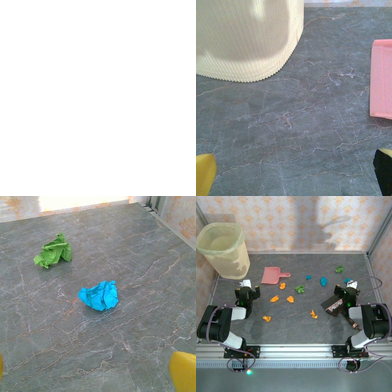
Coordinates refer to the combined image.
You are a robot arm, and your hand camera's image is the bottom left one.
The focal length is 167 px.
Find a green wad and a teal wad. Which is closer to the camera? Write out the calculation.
Green wad: pixel (53, 251), depth: about 24.1 cm
Teal wad: pixel (99, 295), depth: about 17.5 cm
Comparison: 17.5 < 24.1
Answer: teal wad
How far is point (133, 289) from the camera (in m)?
0.215
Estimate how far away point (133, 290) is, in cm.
21.4
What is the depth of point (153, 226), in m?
0.321
